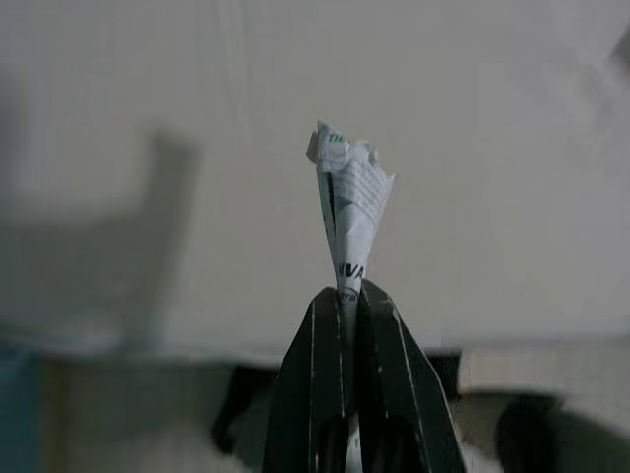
Query: Less than 300mm between the lens and the point at 201,17? Write 1 for yes and 0 for no.
Result: 1
Query: How far would I have to move to get from the point at 108,200 to the twisted printed paper wrapper seen at 346,203 in a straight line?
Result: 143mm.
Query: Compare the point at 472,30 with the twisted printed paper wrapper seen at 346,203: which one is closer to the camera?
Result: The twisted printed paper wrapper seen at 346,203.
Query: What's the distance to the point at 507,85 from the camera position?
Result: 234mm.
Query: I'd like the distance from the camera to the point at 358,75.
Result: 212mm.
Query: Depth to the point at 346,56, please.
Result: 209mm.
Query: Camera distance of the point at 108,200?
Result: 193mm.
Query: distance camera the point at 209,351
Result: 216mm.
